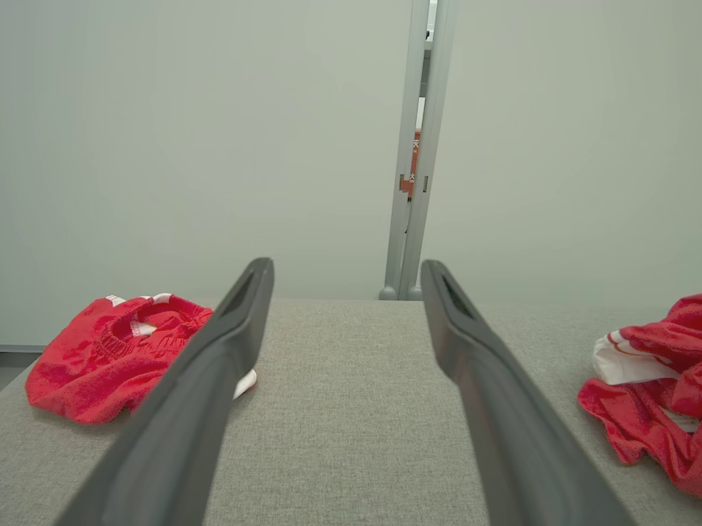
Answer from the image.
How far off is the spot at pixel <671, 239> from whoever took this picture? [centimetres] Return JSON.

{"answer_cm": 86}

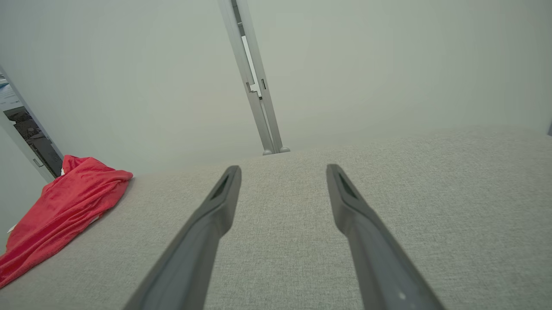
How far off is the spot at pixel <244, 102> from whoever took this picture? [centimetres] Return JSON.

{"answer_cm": 76}

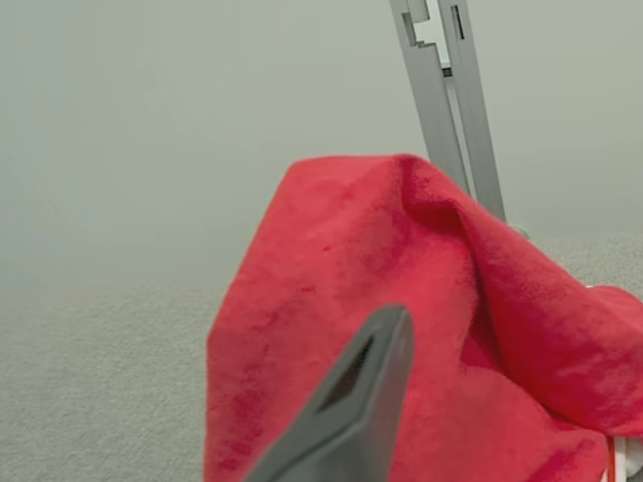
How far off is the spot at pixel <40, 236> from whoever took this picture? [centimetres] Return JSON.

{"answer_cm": 104}

